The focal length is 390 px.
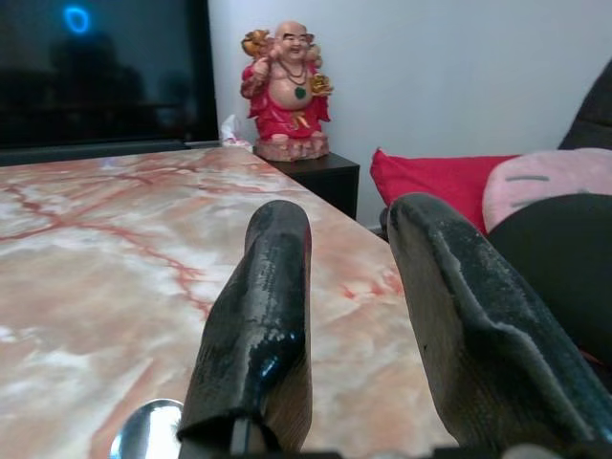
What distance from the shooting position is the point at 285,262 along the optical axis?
0.227ft

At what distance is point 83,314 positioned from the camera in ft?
0.895

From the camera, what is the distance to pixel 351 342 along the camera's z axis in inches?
9.91

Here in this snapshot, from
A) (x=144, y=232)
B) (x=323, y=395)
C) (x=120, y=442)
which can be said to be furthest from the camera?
(x=144, y=232)

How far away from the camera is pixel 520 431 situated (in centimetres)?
6.1

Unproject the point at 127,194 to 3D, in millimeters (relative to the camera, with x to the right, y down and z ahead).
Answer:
(-239, -41, 523)

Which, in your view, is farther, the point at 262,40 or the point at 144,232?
the point at 262,40

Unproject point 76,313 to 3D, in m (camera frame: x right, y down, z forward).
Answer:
(-0.163, 0.064, 0.274)

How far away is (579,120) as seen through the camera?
1.016 m

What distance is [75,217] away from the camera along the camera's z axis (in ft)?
1.462

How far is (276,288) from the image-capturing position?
0.063 meters

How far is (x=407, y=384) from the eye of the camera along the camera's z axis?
217 mm

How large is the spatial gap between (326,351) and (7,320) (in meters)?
0.223

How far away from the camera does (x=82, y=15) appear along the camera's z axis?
43.04 inches

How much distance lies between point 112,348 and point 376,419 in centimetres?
16.6

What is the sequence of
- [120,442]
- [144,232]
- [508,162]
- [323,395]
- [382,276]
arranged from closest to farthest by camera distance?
[120,442], [323,395], [382,276], [144,232], [508,162]

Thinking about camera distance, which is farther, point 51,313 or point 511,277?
point 51,313

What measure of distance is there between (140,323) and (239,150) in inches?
22.51

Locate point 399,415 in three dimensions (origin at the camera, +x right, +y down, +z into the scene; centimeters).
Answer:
(5.1, 10.0, 19.9)

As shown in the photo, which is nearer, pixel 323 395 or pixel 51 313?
pixel 323 395

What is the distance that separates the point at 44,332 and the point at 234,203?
26.8 cm

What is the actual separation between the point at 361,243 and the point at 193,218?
0.195 m

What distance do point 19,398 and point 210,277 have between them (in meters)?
0.145
